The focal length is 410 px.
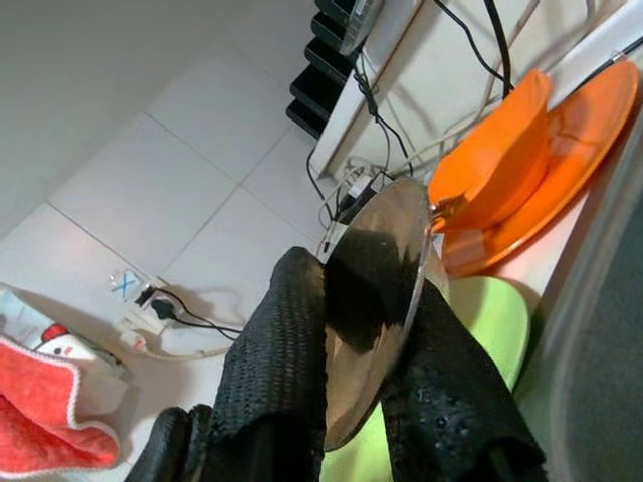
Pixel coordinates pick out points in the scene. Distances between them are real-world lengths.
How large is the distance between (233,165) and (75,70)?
0.40m

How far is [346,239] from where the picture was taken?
0.373ft

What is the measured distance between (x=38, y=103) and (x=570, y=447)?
3.414 feet

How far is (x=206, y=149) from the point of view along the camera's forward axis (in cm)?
88.3

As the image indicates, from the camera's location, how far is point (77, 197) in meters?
0.81

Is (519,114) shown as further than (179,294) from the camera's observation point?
No

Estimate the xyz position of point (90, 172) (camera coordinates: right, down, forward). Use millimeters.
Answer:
(-478, -133, 830)

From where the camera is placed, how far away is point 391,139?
2.316ft

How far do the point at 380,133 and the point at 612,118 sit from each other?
448 millimetres

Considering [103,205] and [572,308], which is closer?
[572,308]

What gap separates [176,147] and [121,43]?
10.86 inches

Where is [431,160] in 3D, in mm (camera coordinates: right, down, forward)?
(183, -127, 668)

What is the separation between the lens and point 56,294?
749 mm

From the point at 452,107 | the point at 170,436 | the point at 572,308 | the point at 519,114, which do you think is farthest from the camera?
the point at 452,107

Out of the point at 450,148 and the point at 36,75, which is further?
the point at 36,75

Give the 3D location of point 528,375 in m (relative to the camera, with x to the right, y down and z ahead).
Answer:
(0.112, 0.075, 0.215)

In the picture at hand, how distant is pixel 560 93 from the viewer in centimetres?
42.1

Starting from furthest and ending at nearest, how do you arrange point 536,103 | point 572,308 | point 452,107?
point 452,107 → point 536,103 → point 572,308

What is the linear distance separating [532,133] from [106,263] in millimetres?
763

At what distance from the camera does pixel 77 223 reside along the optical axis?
796 millimetres

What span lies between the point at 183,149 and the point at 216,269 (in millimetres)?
276

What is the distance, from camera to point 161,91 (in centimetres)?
89.1

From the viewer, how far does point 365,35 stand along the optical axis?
0.50 metres
